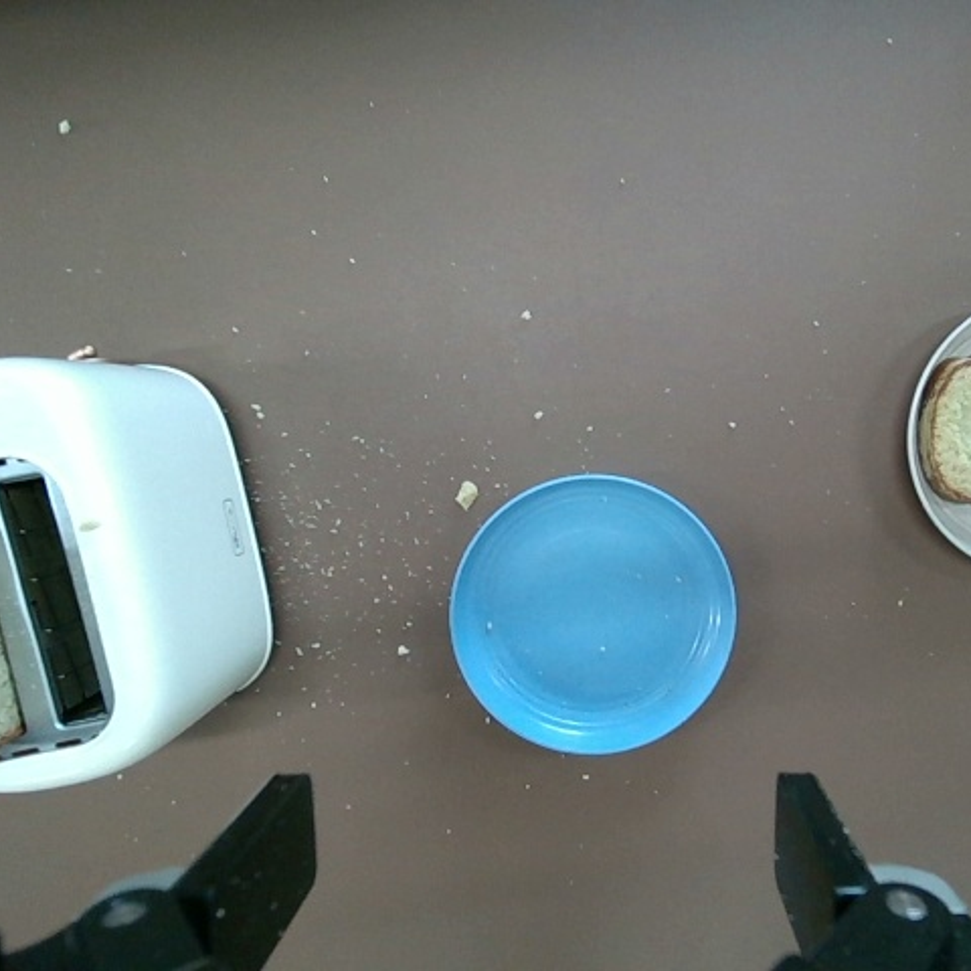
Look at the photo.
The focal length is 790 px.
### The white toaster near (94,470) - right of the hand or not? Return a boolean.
false

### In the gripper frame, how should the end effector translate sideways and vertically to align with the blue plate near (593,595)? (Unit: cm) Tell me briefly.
It's 0.7 cm right and 4.4 cm down.

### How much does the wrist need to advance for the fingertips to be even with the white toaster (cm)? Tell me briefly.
About 22.7 cm, forward only.

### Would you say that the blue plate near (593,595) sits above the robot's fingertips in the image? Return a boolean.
True.

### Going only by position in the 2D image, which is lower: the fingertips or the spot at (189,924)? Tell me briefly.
The spot at (189,924) is lower in the 2D image.

